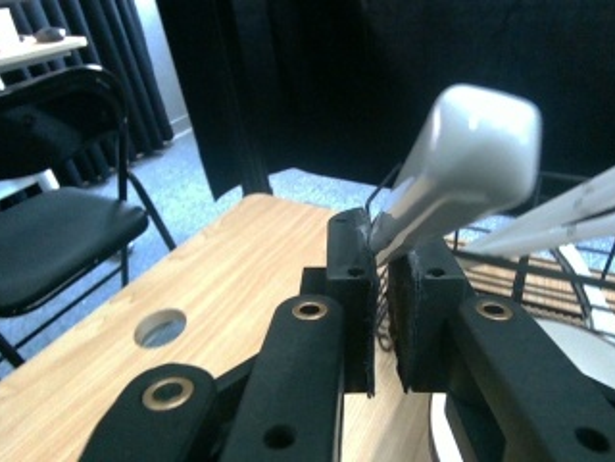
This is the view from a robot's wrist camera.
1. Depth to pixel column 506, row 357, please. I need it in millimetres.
About 59 millimetres from the camera.
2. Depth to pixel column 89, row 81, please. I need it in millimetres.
About 794 millimetres from the camera.
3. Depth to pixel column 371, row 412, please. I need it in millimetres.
About 310 millimetres from the camera.
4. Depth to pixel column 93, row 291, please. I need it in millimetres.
About 1412 millimetres from the camera.
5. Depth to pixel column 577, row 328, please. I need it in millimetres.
About 220 millimetres from the camera.
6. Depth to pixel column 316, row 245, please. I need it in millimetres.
About 491 millimetres from the camera.
